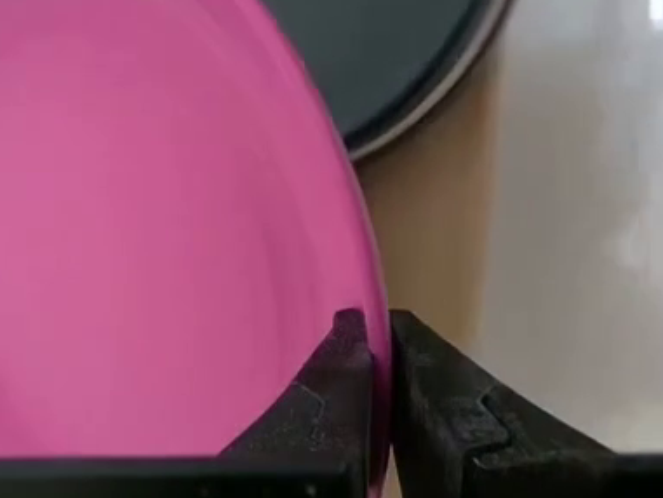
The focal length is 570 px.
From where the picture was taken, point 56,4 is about 14 centimeters away.
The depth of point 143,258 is 15 centimeters.
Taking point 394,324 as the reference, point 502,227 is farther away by 29 centimeters.
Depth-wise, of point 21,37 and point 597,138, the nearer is point 21,37.
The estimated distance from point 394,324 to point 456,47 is 15 centimeters.
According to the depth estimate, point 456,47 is 21 centimeters from the camera.
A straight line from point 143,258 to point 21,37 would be 7 centimeters long.
